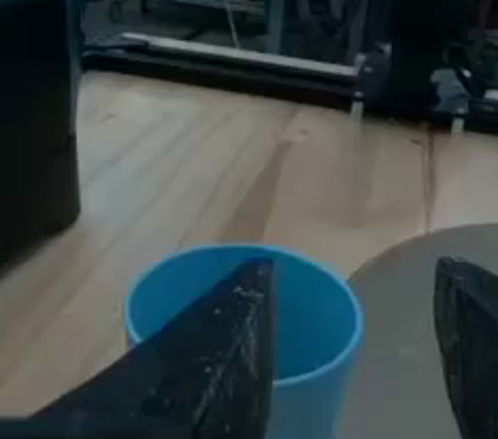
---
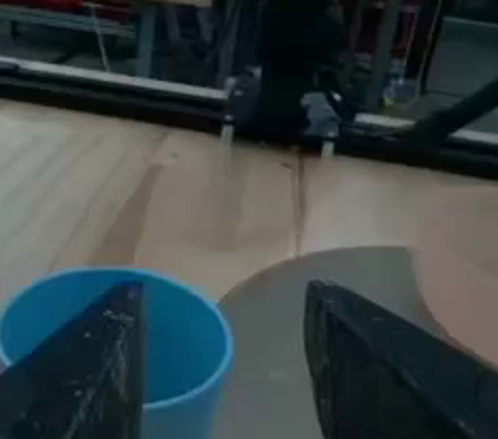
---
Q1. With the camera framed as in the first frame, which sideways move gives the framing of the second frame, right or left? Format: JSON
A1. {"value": "right"}

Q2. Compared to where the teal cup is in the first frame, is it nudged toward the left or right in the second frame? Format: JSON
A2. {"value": "left"}

